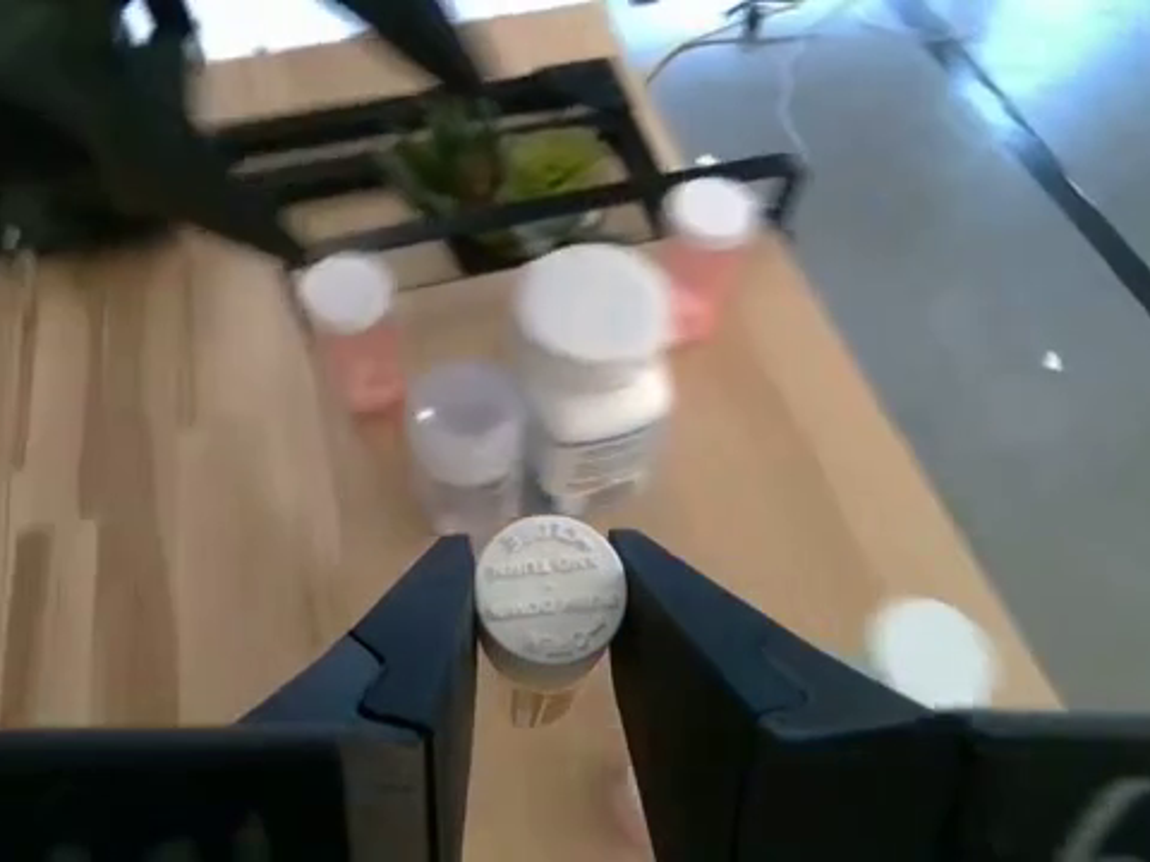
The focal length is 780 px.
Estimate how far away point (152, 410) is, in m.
0.461
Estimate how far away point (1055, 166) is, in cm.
175.5
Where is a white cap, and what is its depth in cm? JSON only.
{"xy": [346, 288], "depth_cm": 23.4}
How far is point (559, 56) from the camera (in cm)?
61.7
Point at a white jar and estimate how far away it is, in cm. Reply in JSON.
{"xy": [590, 302], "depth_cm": 19.9}
